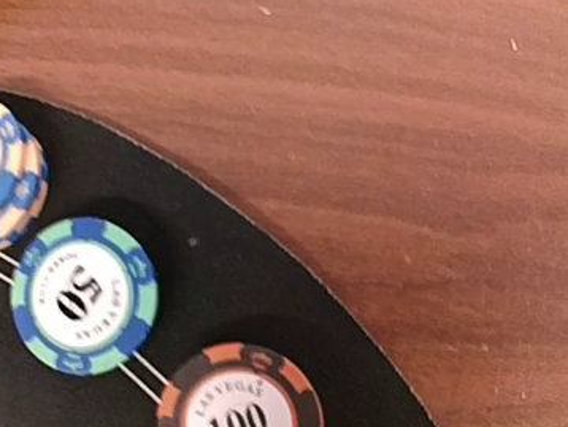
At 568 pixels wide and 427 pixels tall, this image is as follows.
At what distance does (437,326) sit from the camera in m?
0.140

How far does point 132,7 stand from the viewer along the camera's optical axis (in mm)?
162

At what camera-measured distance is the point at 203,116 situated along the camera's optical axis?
15.3 centimetres

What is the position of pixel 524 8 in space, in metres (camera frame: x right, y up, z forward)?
(0.083, 0.072, 0.166)

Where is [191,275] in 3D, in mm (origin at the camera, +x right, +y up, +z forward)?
(-24, -16, 139)

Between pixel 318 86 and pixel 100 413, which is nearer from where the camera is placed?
pixel 100 413

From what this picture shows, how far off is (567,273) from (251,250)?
0.093 meters

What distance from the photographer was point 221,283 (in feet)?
0.456

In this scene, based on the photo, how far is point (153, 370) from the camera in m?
0.133

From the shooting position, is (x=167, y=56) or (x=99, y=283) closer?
(x=99, y=283)

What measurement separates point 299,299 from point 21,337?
0.078 metres

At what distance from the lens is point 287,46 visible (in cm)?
15.9

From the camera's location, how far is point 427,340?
0.457 ft

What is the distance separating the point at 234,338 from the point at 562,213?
104 millimetres

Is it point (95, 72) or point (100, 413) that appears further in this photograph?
point (95, 72)

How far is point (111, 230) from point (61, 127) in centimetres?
4.1

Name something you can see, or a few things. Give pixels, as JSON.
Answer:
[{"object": "orange chip", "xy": [241, 423]}]

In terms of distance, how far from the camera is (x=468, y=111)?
155 millimetres
